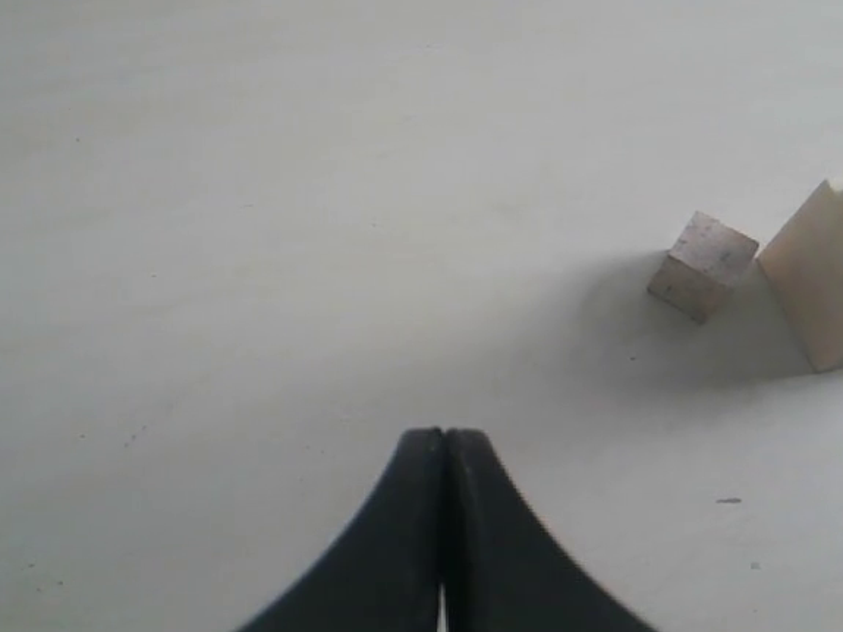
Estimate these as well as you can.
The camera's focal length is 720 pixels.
### Does the smallest tan cube at (x=711, y=254) have to shift right or left so it's in the horizontal middle of the photo?
Left

### Is a gripper opening of 0.02 meters too small to fit around the smallest tan cube at (x=711, y=254)? Write 1 for yes and 0 for no.
1

